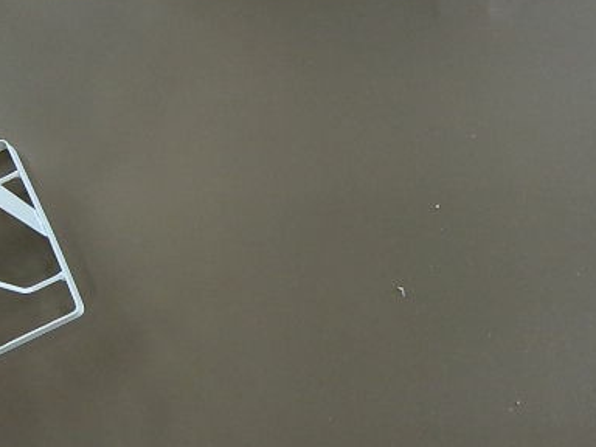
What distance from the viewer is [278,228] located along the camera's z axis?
488 millimetres

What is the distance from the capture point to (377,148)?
50.2 cm

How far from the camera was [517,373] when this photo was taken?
469mm

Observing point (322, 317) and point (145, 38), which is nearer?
point (322, 317)

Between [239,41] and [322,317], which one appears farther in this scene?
[239,41]

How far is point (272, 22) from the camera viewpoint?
52.2 centimetres

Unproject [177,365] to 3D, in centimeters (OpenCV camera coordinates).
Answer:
(-7.8, 9.1, 46.7)

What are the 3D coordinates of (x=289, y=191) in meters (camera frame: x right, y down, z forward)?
(-0.006, -0.022, 0.494)

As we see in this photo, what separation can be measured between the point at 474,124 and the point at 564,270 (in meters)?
0.117

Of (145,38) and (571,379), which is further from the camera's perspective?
(145,38)

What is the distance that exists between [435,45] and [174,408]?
0.309 meters

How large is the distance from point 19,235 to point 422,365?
0.281m

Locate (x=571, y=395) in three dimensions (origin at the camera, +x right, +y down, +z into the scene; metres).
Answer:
(0.176, 0.110, 0.467)

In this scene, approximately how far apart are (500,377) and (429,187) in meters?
0.134

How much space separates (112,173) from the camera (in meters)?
0.495

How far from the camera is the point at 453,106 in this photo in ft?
1.673

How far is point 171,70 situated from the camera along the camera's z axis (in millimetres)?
513

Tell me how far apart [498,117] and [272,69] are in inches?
6.45

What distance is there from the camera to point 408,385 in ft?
1.530

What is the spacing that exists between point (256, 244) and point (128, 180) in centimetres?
9.9

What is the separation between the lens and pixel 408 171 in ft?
1.636
